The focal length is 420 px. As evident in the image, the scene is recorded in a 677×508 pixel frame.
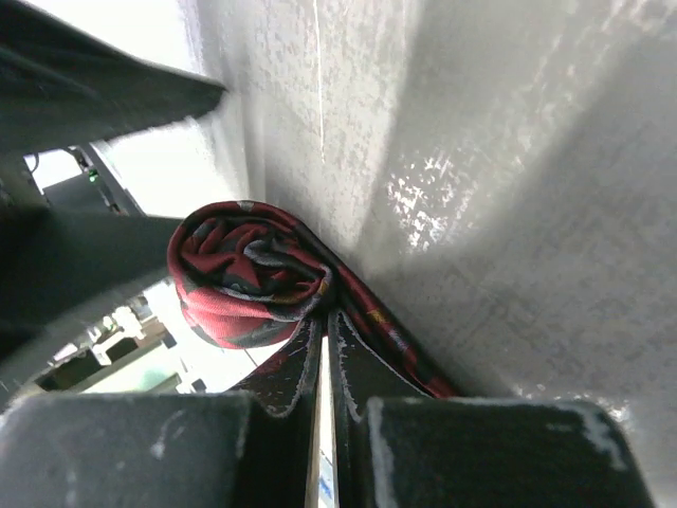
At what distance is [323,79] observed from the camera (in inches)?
3.86

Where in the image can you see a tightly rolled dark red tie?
(249, 277)

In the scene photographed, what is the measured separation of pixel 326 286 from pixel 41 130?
8.7cm

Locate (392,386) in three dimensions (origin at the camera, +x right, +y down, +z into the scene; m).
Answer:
(0.011, 0.025, 0.081)

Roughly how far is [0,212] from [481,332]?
17.2cm

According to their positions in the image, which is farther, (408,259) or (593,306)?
(408,259)

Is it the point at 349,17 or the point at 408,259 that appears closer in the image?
the point at 349,17

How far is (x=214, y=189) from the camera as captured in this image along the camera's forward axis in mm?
203

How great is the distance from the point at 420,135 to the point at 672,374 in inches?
2.34

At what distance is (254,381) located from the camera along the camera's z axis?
3.22 inches

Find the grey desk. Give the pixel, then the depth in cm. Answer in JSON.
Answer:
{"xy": [508, 212], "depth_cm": 7.5}

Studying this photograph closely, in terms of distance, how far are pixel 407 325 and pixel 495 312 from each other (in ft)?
0.117

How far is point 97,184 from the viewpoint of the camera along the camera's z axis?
46.2cm

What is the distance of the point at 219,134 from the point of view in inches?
6.44

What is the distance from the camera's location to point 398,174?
3.69 inches

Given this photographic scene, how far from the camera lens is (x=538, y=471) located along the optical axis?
31 mm

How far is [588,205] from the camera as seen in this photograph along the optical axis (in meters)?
0.063

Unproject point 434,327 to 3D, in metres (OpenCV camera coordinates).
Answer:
(0.026, 0.019, 0.112)

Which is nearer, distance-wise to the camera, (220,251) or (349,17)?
(349,17)
